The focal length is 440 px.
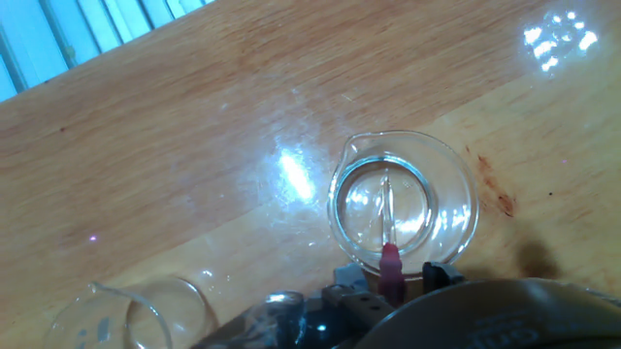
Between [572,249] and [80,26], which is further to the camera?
[80,26]

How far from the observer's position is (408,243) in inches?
12.83

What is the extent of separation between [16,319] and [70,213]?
87 millimetres

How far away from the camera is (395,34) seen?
348mm

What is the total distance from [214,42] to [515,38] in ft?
0.777

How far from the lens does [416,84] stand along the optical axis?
0.343m

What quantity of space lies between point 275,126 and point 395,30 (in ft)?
0.400

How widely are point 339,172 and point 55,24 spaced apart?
25.8 cm

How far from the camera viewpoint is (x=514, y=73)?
1.125ft

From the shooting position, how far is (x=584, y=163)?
335 millimetres

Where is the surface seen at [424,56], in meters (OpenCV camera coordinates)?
(0.084, -0.095, 0.346)

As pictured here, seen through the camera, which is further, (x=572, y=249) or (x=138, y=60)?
(x=138, y=60)

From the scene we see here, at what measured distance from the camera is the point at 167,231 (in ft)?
1.095

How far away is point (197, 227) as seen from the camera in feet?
1.095

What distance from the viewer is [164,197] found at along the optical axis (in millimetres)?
337

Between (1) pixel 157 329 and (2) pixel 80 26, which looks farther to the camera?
(2) pixel 80 26

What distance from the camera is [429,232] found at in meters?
0.327

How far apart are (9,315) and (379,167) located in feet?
0.982

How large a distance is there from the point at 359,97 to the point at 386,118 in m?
0.027

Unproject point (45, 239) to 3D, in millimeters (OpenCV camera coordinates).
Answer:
(-206, 47, 334)

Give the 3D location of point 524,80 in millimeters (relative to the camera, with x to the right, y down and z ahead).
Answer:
(161, -75, 342)
